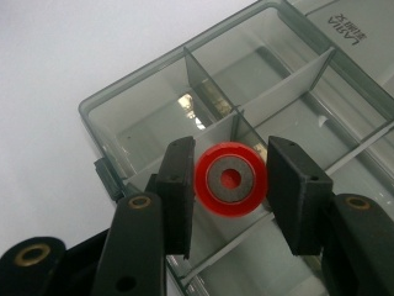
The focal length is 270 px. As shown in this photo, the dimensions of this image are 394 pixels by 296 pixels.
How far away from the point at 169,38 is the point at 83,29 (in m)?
0.068

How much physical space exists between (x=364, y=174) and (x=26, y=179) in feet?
0.666

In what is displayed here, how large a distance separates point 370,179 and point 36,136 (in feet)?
0.686

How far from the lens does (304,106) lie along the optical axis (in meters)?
0.169

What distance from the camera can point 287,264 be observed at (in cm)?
14.0

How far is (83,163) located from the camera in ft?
0.555

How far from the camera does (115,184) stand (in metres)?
0.128

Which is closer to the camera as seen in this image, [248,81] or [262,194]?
[262,194]

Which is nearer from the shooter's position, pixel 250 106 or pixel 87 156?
pixel 250 106

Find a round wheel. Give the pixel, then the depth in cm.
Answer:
(231,179), 8.9 cm

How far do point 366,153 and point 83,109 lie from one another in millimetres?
160

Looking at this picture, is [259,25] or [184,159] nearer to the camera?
[184,159]

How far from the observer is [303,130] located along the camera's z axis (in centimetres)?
16.4

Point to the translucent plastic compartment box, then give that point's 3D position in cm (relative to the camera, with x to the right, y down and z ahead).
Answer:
(340, 117), at (9.1, -1.9, 16.5)

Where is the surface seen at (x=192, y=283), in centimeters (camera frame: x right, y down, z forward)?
(-0.2, 7.1, 14.1)

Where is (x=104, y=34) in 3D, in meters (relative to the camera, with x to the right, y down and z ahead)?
(-0.070, -0.086, 0.203)

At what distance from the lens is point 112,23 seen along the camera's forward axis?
0.206 meters

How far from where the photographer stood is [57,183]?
166mm

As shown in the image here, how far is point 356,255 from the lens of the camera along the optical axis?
5.2 centimetres
